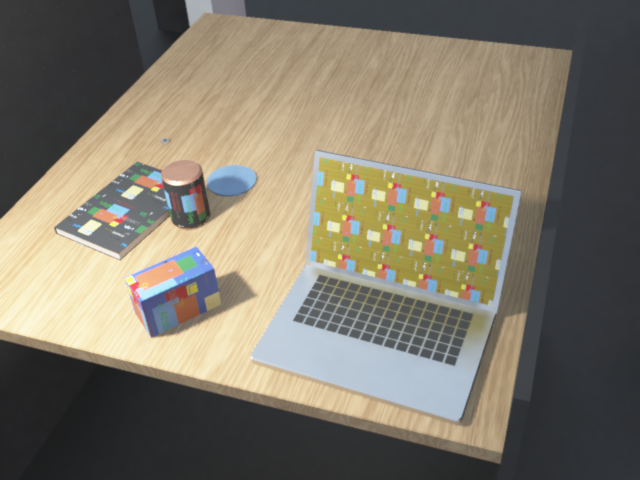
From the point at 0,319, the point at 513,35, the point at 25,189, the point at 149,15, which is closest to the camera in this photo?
the point at 0,319

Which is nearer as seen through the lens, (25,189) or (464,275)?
(464,275)

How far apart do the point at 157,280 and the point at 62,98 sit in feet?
3.218

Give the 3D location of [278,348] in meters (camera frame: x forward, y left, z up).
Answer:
(1.165, 0.064, -0.166)

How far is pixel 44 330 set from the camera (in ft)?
4.047

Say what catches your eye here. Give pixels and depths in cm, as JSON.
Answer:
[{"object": "can", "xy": [186, 194], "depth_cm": 135.1}, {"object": "book", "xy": [119, 213], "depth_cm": 142.7}]

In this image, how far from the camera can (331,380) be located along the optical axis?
3.656 feet

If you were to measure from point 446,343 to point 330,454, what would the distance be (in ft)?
3.404

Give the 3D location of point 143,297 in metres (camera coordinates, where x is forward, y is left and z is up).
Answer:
(1.161, 0.270, -0.088)

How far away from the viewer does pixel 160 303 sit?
118.0 centimetres

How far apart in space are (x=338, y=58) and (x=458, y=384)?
102.8cm

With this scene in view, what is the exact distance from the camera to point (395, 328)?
1183 mm

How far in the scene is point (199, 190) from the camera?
4.475ft

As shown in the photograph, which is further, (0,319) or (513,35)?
(513,35)

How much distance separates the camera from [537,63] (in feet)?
5.931

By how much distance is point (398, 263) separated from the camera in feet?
4.054

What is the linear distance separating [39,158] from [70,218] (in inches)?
22.76

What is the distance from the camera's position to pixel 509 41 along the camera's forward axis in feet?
12.544
